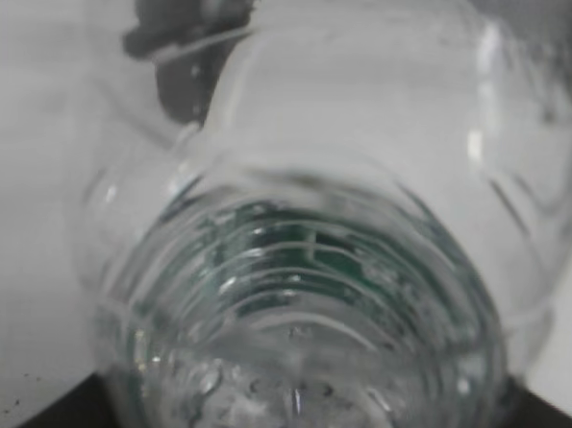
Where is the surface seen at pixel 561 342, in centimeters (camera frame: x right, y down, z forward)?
(10.6, 4.9, 18.5)

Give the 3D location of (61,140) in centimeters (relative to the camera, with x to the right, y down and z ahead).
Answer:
(-11.7, -3.8, 24.6)

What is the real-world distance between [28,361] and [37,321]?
1.5cm

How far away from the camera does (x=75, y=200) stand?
0.217 meters

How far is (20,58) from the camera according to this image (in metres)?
0.306

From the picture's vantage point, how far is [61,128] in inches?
9.99

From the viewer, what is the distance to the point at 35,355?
157mm

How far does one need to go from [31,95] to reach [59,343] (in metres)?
0.175

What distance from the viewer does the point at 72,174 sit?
229mm

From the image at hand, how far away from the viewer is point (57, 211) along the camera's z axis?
209 millimetres

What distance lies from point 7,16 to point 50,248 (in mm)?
249

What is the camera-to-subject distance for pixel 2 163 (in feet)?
0.751

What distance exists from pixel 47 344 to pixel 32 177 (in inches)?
3.80

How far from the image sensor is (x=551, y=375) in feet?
0.572

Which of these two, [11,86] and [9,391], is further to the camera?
[11,86]
